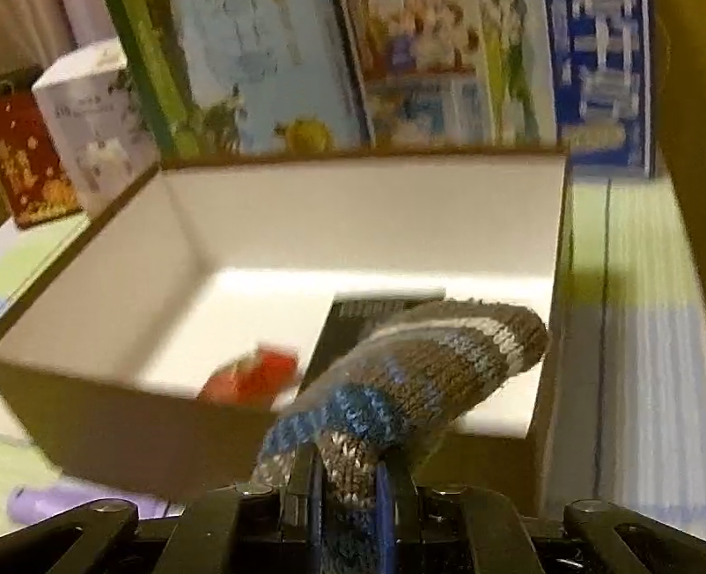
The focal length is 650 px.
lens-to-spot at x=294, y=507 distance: 0.10 m.
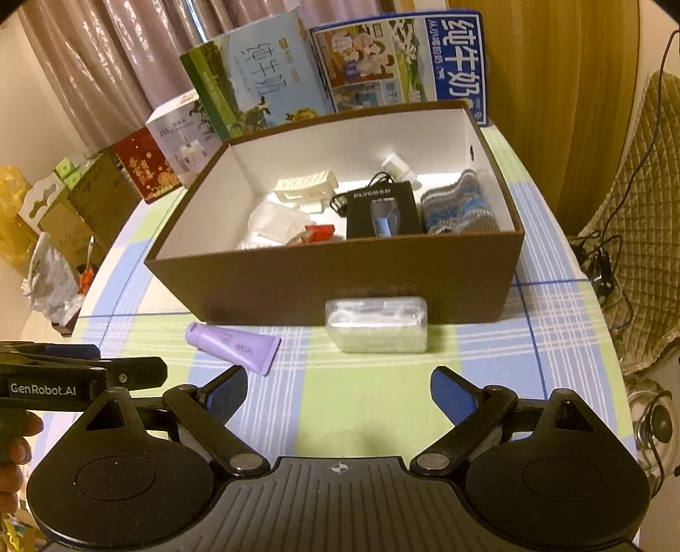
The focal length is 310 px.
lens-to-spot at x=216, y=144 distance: 0.52 m.
